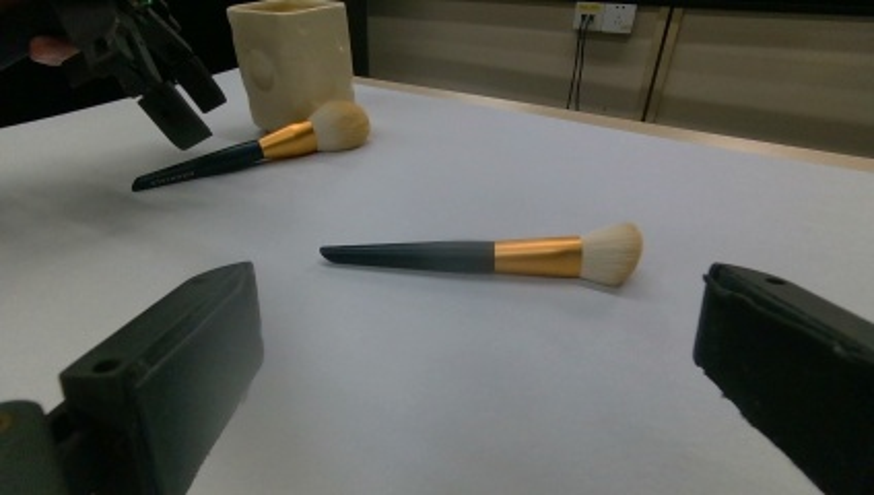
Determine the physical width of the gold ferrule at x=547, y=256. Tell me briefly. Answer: My estimate is 1.9cm.
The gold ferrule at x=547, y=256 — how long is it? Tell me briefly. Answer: That's around 4.5cm.
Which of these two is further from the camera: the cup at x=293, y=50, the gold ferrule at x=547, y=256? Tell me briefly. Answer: the cup
